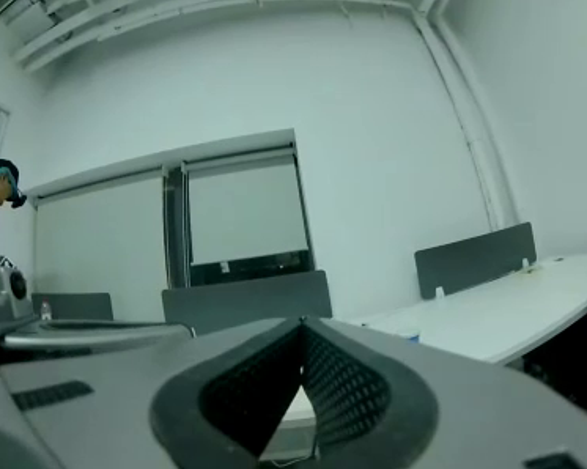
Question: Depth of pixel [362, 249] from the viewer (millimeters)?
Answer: 1184mm

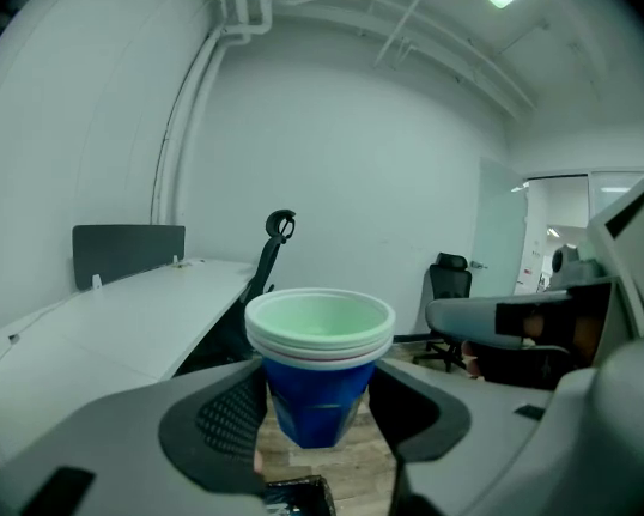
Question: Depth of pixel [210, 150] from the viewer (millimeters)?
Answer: 1208mm

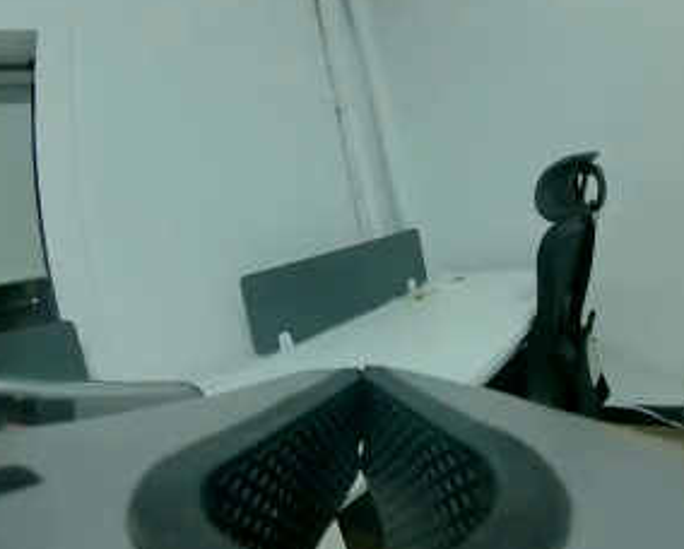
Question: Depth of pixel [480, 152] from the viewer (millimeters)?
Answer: 1398mm

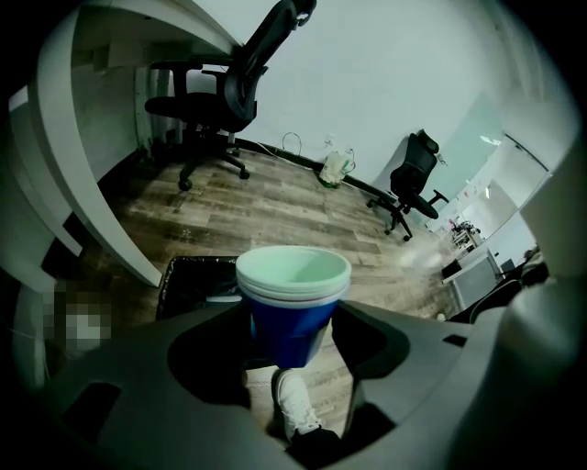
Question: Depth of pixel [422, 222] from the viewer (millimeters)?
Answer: 1980mm

